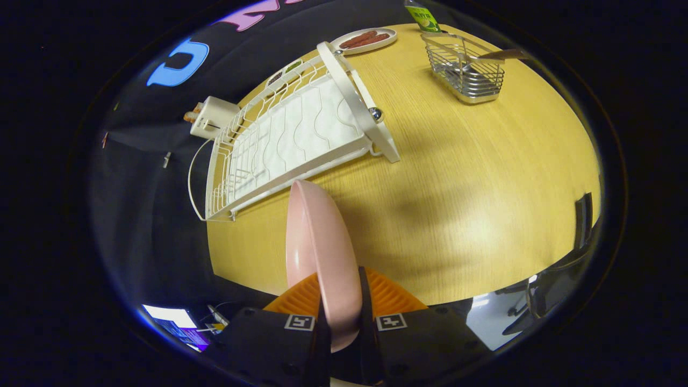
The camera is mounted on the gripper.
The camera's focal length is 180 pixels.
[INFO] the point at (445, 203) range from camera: 16.4 cm.
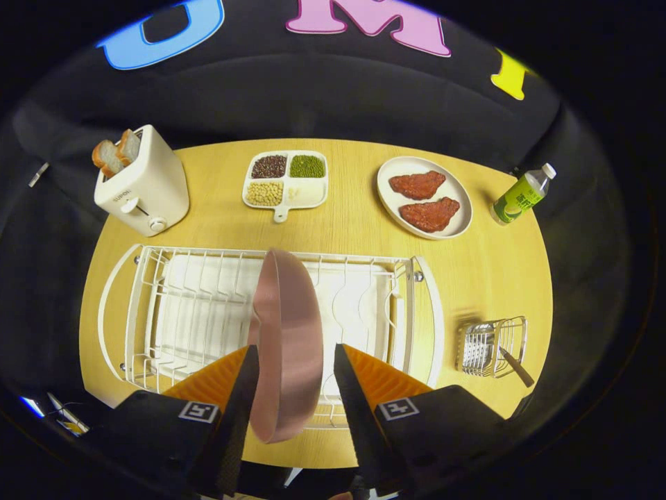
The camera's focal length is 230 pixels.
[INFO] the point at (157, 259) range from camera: 30.7 cm.
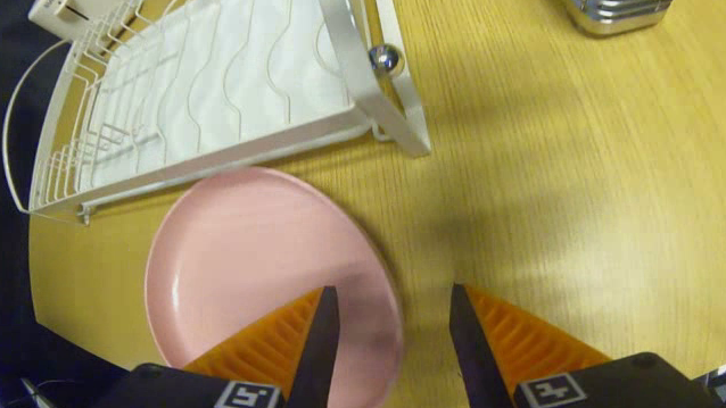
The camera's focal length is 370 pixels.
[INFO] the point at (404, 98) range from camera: 21.0 cm.
